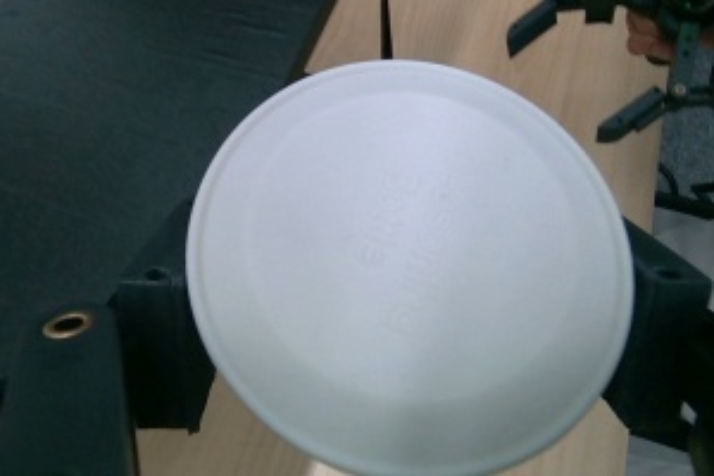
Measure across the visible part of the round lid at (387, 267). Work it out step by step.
Physical span: about 6.4 cm
Edge pixels: (186, 267), (631, 267)
Span in the image = 631 - 186 = 445 px
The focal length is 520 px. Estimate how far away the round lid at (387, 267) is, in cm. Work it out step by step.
Depth = focal length * physical span / span in the image = 520 * 6.4 / 445 = 7.5 cm
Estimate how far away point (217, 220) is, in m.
0.077
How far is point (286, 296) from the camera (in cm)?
7.3
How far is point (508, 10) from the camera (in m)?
0.571
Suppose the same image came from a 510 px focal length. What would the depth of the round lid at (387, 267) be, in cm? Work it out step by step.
Depth = focal length * physical span / span in the image = 510 * 6.4 / 445 = 7.3 cm
